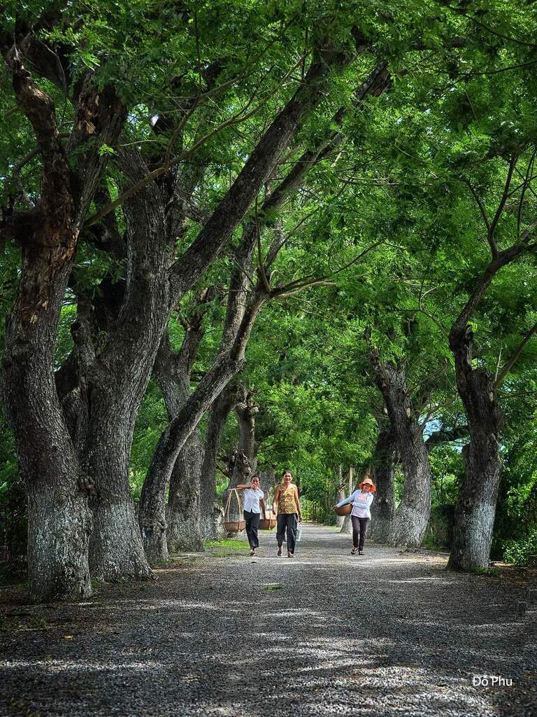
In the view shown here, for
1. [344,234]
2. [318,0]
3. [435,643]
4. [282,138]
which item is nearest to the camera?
[435,643]

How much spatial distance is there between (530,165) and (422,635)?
7202 mm

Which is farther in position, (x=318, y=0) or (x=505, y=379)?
(x=505, y=379)

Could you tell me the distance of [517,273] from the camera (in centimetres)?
1183

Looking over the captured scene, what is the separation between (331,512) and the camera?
49.4 meters

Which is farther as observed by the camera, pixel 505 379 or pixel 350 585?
pixel 505 379

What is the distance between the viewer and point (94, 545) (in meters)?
9.73

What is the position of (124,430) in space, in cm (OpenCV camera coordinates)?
(-204, 102, 998)

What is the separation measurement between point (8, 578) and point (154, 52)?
8201mm

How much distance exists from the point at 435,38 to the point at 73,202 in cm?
431

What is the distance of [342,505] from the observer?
56.9 feet

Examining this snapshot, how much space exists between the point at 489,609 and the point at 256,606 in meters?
2.59

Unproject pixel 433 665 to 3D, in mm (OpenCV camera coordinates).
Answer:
(1156, 2143, 4914)

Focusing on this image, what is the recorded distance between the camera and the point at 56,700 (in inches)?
157

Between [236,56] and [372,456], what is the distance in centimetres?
1977

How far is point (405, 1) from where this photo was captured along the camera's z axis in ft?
22.9

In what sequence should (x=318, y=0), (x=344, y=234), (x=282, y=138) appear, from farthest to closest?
(x=344, y=234) → (x=282, y=138) → (x=318, y=0)

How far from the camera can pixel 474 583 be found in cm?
1036

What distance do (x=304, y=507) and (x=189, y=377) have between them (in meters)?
53.2

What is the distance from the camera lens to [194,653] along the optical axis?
17.4ft

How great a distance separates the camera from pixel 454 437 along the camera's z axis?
22953mm

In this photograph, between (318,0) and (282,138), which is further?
(282,138)

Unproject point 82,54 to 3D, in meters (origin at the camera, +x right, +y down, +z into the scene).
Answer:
(-1.92, -3.13, 7.26)
